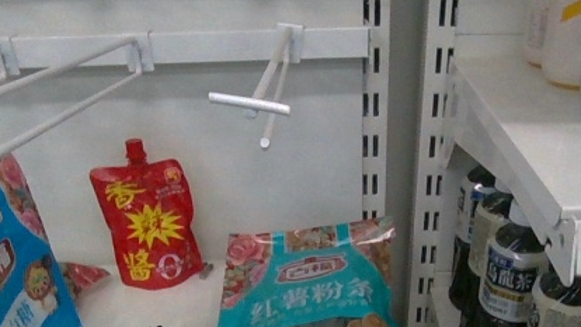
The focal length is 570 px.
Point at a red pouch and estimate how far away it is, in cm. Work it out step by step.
Pixel: (143, 197)
Edges: (109, 226), (192, 200)
Span in the image = √((192 - 109)² + (226 - 200)²) = 87 px
Actual span ≈ 9.3 cm
Depth = focal length × actual span / span in the image = 570 × 9.3 / 87 = 60.9 cm
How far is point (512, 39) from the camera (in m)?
0.586
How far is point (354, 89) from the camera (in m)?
0.615
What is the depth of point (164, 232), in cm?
62.8
